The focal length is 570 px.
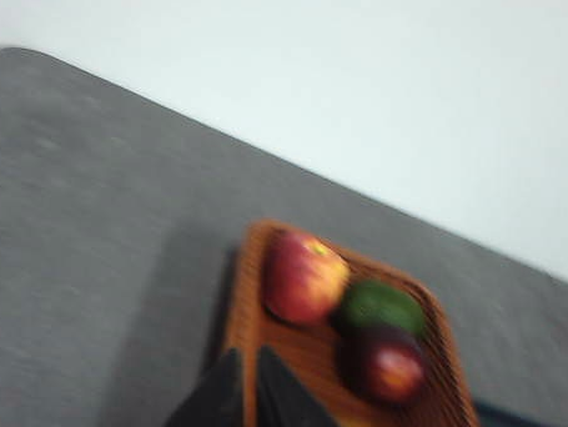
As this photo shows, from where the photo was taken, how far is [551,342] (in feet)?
2.350

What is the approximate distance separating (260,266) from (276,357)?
1.206 ft

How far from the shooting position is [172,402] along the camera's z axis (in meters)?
0.381

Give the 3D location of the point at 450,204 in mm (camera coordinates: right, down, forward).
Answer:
(243, -13, 850)

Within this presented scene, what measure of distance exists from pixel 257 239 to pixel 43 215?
0.604 feet

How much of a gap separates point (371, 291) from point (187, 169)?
27.3 centimetres

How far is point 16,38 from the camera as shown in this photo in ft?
2.323

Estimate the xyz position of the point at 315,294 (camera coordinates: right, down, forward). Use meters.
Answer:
(0.025, 0.065, 0.457)

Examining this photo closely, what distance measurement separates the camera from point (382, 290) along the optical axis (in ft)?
1.638

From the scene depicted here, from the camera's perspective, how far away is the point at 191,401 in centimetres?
9.5

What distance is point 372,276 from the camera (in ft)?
1.741

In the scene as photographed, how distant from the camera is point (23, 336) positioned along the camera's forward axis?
1.206 feet

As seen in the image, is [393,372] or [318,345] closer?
[393,372]

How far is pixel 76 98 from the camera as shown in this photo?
26.53 inches

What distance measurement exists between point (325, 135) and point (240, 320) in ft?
1.469

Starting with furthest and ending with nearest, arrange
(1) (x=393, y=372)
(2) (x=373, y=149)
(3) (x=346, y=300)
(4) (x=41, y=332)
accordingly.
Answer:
(2) (x=373, y=149)
(3) (x=346, y=300)
(1) (x=393, y=372)
(4) (x=41, y=332)

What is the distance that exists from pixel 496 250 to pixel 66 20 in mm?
691

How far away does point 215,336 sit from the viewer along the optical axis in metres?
0.451

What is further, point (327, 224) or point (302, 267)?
point (327, 224)

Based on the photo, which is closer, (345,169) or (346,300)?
(346,300)

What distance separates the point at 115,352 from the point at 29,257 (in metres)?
0.106

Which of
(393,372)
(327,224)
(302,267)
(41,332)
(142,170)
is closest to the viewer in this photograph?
(41,332)

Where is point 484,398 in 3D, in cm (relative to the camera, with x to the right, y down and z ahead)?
(19.2, 17.8, 55.4)
